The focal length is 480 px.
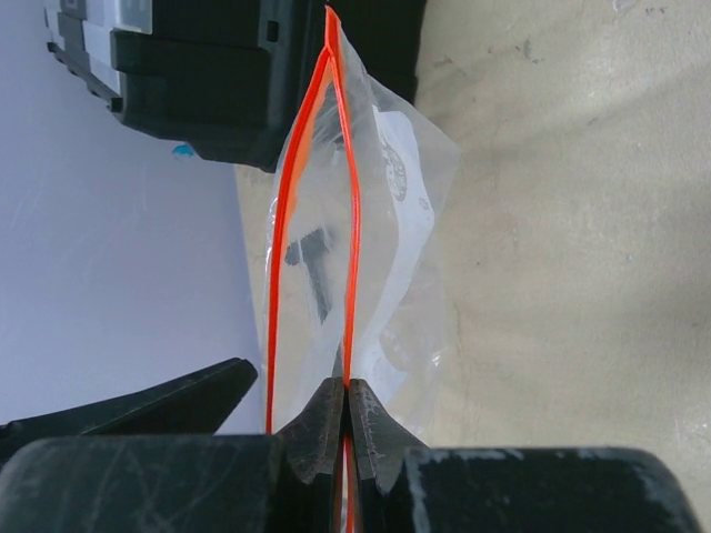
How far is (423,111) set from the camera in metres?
0.365

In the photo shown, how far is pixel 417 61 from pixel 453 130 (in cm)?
6.6

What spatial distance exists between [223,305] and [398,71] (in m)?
0.442

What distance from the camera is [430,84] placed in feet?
1.170

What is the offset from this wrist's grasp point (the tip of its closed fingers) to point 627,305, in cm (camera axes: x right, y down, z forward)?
(14.9, -1.7, 11.3)

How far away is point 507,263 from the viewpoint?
0.319 m

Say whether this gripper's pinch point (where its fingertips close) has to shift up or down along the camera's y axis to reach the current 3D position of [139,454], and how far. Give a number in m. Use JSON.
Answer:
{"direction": "up", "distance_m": 0.025}

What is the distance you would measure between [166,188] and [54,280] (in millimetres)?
178

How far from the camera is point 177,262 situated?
0.651 m

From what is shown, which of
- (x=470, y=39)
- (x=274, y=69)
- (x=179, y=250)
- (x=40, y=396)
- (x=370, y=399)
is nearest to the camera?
(x=370, y=399)

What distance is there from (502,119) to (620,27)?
8.1 centimetres

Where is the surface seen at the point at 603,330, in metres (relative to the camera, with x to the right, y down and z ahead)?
(0.140, 0.036, 0.270)

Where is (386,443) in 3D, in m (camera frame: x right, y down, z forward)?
(0.006, 0.032, 0.088)

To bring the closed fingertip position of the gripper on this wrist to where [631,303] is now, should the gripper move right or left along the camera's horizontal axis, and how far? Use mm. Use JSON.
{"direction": "right", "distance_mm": 150}

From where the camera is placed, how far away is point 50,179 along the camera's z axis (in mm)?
576

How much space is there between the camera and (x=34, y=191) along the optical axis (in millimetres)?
567

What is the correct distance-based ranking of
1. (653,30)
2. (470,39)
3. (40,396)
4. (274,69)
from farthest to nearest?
(40,396)
(470,39)
(274,69)
(653,30)

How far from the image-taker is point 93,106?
60.6 centimetres

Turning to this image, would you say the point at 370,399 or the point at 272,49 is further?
the point at 272,49

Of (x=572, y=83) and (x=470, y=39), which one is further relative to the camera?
(x=470, y=39)

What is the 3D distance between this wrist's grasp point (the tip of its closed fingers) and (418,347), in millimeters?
253

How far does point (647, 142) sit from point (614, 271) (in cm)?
6.8

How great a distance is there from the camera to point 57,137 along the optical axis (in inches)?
22.93

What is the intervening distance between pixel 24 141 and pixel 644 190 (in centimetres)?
63.5

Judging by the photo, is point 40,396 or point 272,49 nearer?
point 272,49

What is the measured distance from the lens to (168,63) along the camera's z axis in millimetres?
261

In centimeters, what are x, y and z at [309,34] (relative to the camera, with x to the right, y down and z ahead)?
(-2.7, -13.6, 28.4)
